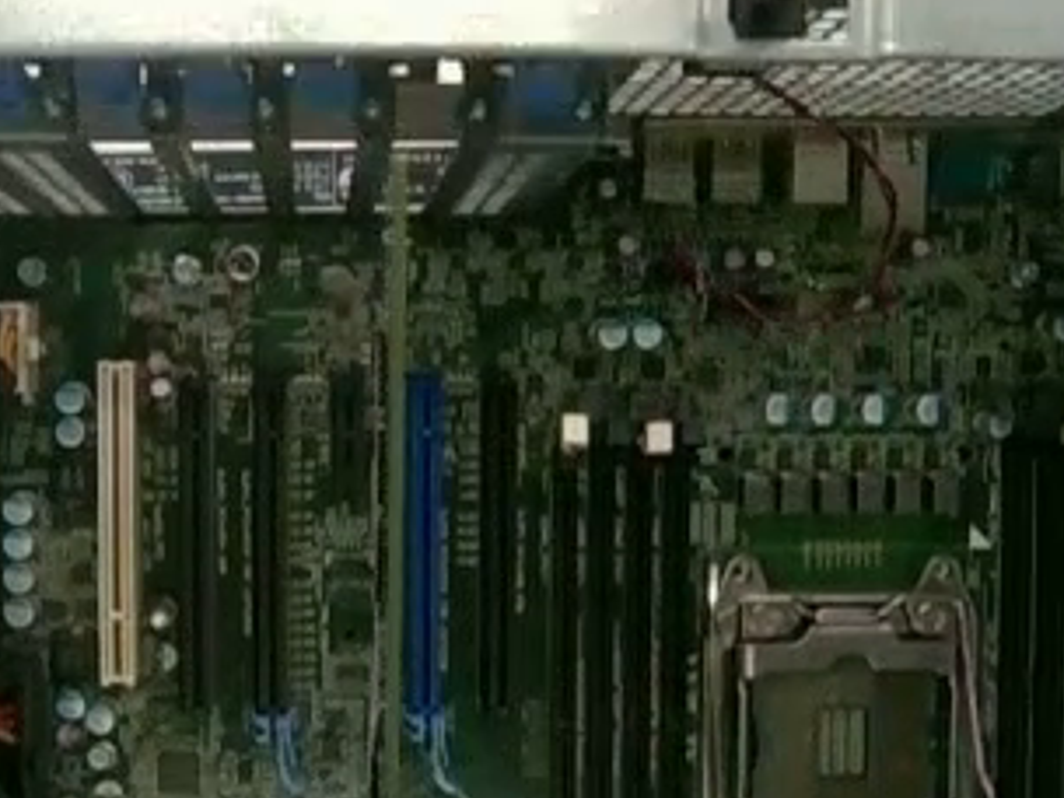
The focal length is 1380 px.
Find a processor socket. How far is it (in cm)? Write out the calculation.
Location: (848, 785)
Edges: (704, 742), (981, 737)
Size in pixels = sqrt((981 - 704)^2 + (742 - 737)^2) = 277 px
Real size ≈ 7.7 cm
Depth = focal length * real size / size in pixels = 1380 * 7.7 / 277 = 38.4 cm
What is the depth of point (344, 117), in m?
0.266
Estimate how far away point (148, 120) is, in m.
0.265
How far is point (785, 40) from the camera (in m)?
0.225
